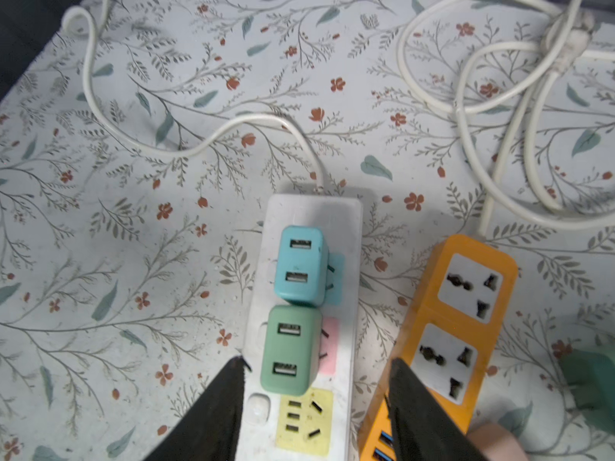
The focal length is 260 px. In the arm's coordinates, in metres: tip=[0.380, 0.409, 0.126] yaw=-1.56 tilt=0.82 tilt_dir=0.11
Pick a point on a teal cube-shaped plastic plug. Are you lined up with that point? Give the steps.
Teal cube-shaped plastic plug: pixel (290, 367)
Where the gripper would land if it went straight down: (332, 354)
Offset right in the picture ≈ -0.019 m
Offset up in the picture ≈ -0.003 m
Picture right, in the arm's axes = (cos(yaw), sin(yaw)) = (cos(-1.56), sin(-1.56)) = (0.011, -1.000)
Picture up, in the arm's axes = (-sin(yaw), cos(yaw)) = (1.000, 0.011)
Move = offset right × picture right + offset up × picture up = -0.019 × (0.011, -1.000) + (-0.003) × (1.000, 0.011) = (-0.003, 0.019) m
Target = tip + move = (0.380, 0.409) + (-0.003, 0.019) = (0.377, 0.428) m
Distance to move = √((-0.003)² + 0.019²) = 0.019 m
Lined up (within 0.02 m)? 0.019 < 0.02, so yes
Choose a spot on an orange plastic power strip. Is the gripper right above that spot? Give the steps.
Orange plastic power strip: pixel (477, 332)
Where the gripper would land if it went straight down: (332, 354)
Offset right in the picture ≈ 0.094 m
Offset up in the picture ≈ 0.013 m
Picture right, in the arm's axes = (cos(yaw), sin(yaw)) = (cos(-1.56), sin(-1.56)) = (0.011, -1.000)
Picture up, in the arm's axes = (-sin(yaw), cos(yaw)) = (1.000, 0.011)
Move = offset right × picture right + offset up × picture up = 0.094 × (0.011, -1.000) + 0.013 × (1.000, 0.011) = (0.014, -0.094) m
Target = tip + move = (0.380, 0.409) + (0.014, -0.094) = (0.394, 0.315) m
Distance to move = √(0.014² + (-0.094)²) = 0.095 m
Lined up (within 0.02 m)? 0.095 ≥ 0.02, so no
